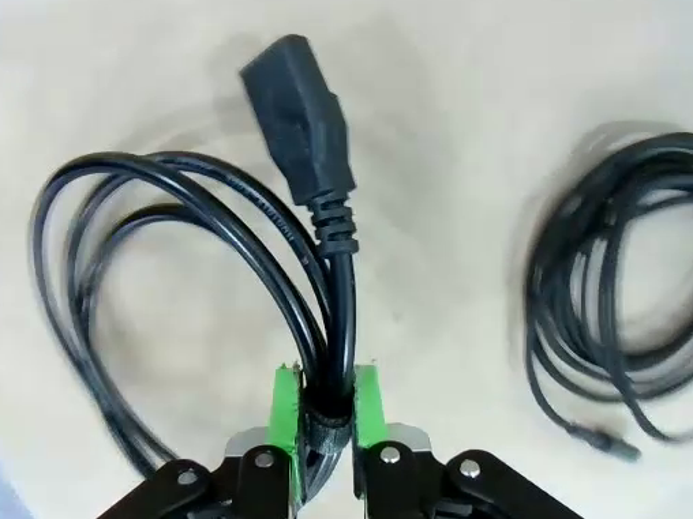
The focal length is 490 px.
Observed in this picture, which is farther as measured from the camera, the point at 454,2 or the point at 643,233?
the point at 643,233

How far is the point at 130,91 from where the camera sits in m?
0.171

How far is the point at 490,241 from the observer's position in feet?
0.644

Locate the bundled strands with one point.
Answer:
[323,402]

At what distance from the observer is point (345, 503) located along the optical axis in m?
0.250

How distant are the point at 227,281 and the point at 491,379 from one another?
0.129 m

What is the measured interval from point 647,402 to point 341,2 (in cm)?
25.0

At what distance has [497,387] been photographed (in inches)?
8.79

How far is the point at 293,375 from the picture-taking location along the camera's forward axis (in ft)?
0.447

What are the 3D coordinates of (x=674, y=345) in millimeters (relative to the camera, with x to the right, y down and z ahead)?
(167, 42, 210)

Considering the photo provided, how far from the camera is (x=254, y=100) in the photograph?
13.2 centimetres

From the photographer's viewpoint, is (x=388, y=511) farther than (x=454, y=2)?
No

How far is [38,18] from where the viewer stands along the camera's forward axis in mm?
156

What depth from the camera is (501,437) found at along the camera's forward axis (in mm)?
235

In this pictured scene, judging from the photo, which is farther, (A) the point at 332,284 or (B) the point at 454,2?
(B) the point at 454,2

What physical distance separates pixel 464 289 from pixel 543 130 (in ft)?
0.241

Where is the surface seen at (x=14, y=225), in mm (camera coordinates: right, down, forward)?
(-151, -16, 189)

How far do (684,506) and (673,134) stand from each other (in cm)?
28.1
